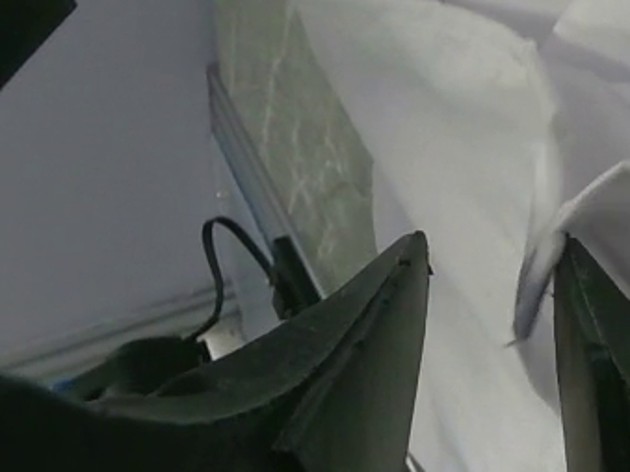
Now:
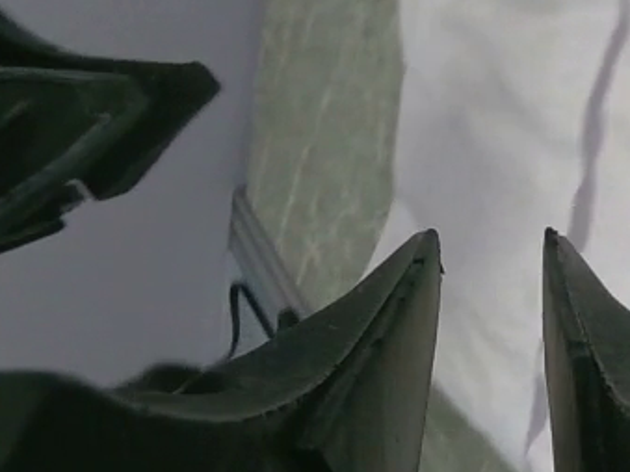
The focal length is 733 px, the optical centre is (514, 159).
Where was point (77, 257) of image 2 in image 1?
[33, 160]
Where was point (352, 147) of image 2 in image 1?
[330, 89]
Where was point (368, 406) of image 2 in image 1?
on the gripper
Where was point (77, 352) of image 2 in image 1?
[62, 250]
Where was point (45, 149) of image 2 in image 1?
out of view
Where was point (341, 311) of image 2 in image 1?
on the gripper
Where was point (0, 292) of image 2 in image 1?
out of view
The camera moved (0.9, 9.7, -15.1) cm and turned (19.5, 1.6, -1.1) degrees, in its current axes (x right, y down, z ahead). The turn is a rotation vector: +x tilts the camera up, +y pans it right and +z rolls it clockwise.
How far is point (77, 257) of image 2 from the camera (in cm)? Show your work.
Match in image 1: (33, 160)
Lens distortion: too large to triangulate
Estimated depth ≈ 71.1 cm
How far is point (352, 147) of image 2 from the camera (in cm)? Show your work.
Match in image 1: (330, 89)
Lens distortion: small
With the camera's turn undone = (330, 89) rotated by (-19.5, -1.6, 1.1) degrees = (302, 339)
Parallax in y = 339 - 147 = 192 px
Pixels from centre = 339 - 159 = 180 px
Depth = (focal length × move down - pixels from centre × move ahead) / parallax = (733 × 9.7 - 180 × (-15.1)) / 192 = (7110.1 - (-2718)) / 192 = 9828.1 / 192 = 51.2 cm
